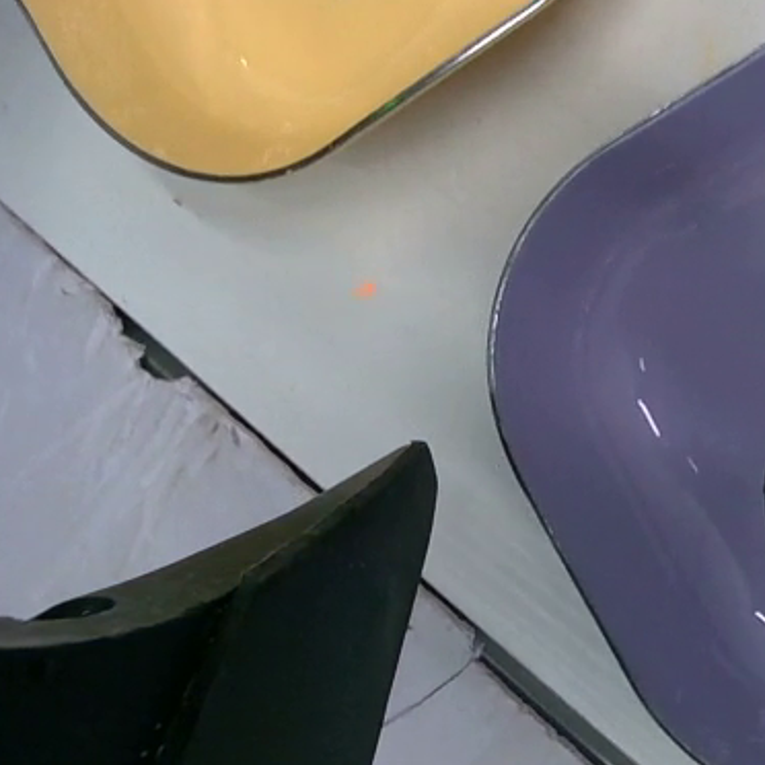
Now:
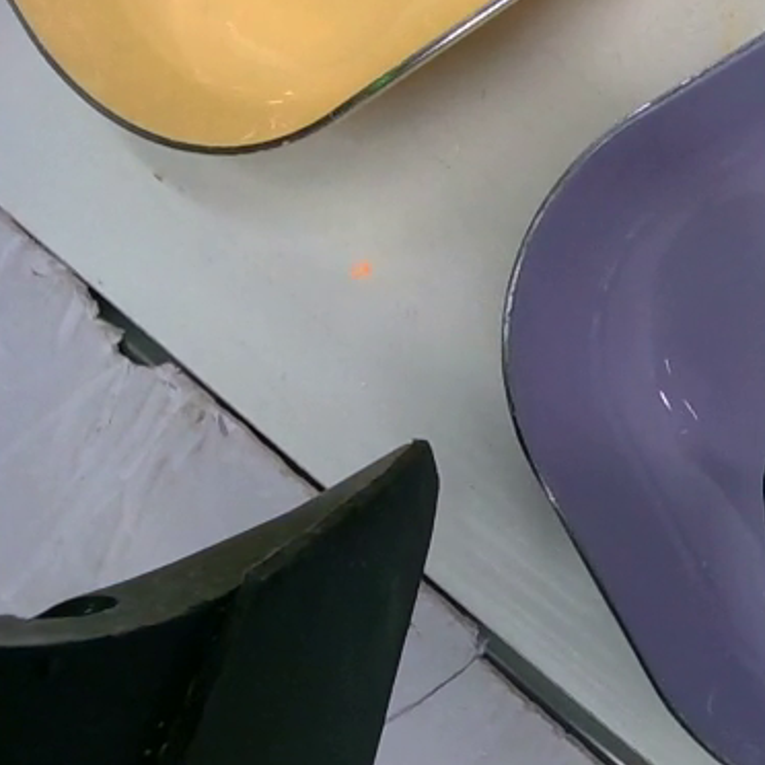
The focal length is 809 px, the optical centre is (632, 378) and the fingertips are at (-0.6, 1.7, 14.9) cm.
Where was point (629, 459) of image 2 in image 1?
[610, 467]
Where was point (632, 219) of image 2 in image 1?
[612, 239]
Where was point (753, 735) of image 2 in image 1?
[724, 734]
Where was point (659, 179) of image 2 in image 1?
[637, 202]
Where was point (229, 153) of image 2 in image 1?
[236, 181]
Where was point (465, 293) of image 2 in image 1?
[460, 310]
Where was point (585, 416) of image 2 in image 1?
[567, 426]
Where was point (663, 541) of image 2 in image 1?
[642, 547]
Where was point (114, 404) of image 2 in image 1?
[135, 415]
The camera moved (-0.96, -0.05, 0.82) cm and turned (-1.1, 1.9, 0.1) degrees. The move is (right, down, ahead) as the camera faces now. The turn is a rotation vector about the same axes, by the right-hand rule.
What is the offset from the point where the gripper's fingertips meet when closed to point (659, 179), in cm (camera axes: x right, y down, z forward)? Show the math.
In image 1: (637, 202)
Lens distortion: small
Without the rotation = (637, 202) rotated by (1.1, -1.9, -0.1) degrees = (610, 186)
Parallax in x = 610 − 659 = -49 px
Pixels from centre = 610 − 632 = -22 px
Depth = (focal length × move right − pixels from centre × move ahead) / parallax = (809 × (-0.96) − (-22) × 0.82) / (-49) = (-776.64 − (-18.04)) / (-49) = -758.6 / (-49) = 15.5 cm
Right of the camera = (x − centre x) × depth / focal length = (659 − 632) × 15.5 / 809 = 0.5 cm
Down from the camera = (y − centre y) × depth / focal length = (179 − 378) × 15.5 / 809 = -3.8 cm
Offset = (right, down, depth) − fingertips = (0.5, -3.8, 15.5) − (-0.6, 1.7, 14.9) = (1.1, -5.5, 0.6) cm
Between the fingers? no
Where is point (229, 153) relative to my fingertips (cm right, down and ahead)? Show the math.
In image 1: (236, 181)
Lens distortion: small
Without the rotation = (236, 181) rotated by (1.1, -1.9, -0.1) degrees = (200, 162)
Parallax in x = 200 − 229 = -29 px
Pixels from centre = 200 − 632 = -432 px
Depth = (focal length × move right − pixels from centre × move ahead) / parallax = (809 × (-0.96) − (-432) × 0.82) / (-29) = (-776.64 − (-354.24)) / (-29) = -422.4 / (-29) = 14.6 cm
Right of the camera = (x − centre x) × depth / focal length = (229 − 632) × 14.6 / 809 = -7.3 cm
Down from the camera = (y − centre y) × depth / focal length = (153 − 378) × 14.6 / 809 = -4.1 cm
Offset = (right, down, depth) − fingertips = (-7.3, -4.1, 14.6) − (-0.6, 1.7, 14.9) = (-6.7, -5.8, -0.3) cm
Between the fingers? no
